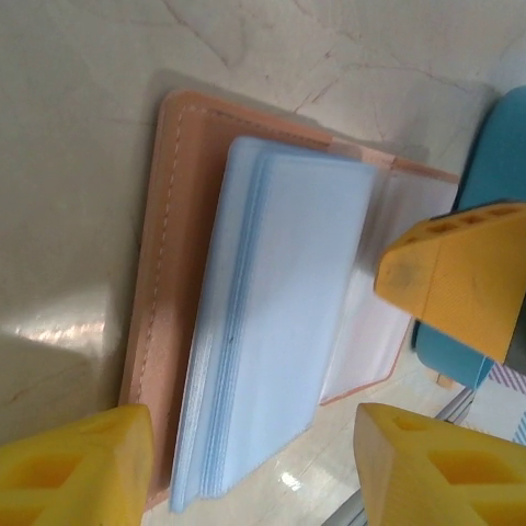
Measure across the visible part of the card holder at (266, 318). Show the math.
True size ≈ 9.4 cm
Opposite edges: (235, 484), (304, 149)
Size in the image = √((304 - 235)² + (484 - 149)²) = 342 px
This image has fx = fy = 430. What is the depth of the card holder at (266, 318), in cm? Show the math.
Distance = focal length × true size / size in the image = 430 × 9.4 / 342 = 11.8 cm
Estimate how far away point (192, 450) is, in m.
0.108
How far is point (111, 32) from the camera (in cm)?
7.0
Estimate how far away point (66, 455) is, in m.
0.070
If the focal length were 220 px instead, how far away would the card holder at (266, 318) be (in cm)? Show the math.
Distance = focal length × true size / size in the image = 220 × 9.4 / 342 = 6.0 cm
